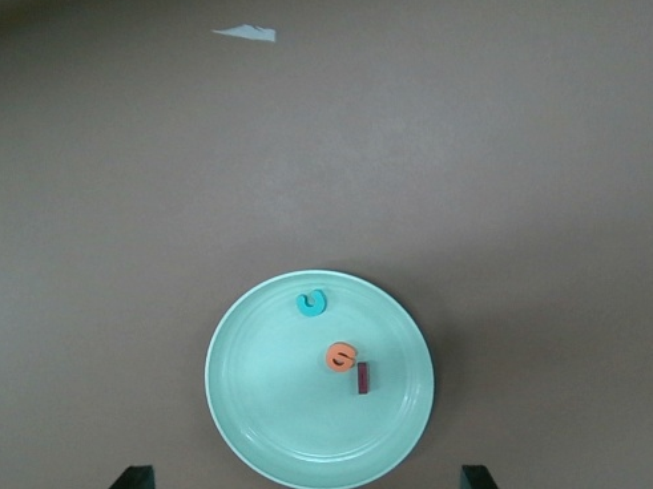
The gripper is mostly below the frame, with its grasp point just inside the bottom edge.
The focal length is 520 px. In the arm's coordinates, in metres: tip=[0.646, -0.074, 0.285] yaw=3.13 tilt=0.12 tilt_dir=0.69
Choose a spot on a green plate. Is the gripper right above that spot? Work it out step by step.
Green plate: pixel (286, 423)
Where the gripper would land: (360, 300)
Offset right in the picture ~ -0.069 m
Offset up in the picture ~ -0.114 m
Picture right, in the arm's axes = (cos(yaw), sin(yaw)) = (cos(3.13), sin(3.13)) = (-1.000, 0.012)
Picture up, in the arm's axes = (-sin(yaw), cos(yaw)) = (-0.012, -1.000)
Move = offset right * picture right + offset up * picture up = -0.069 * (-1.000, 0.012) + (-0.114) * (-0.012, -1.000) = (0.070, 0.113) m
Target = tip + move = (0.646, -0.074) + (0.070, 0.113) = (0.716, 0.039) m
Length of the move = sqrt(0.070**2 + 0.113**2) = 0.133 m
Lined up (within 0.02 m)? 0.133 >= 0.02, so no
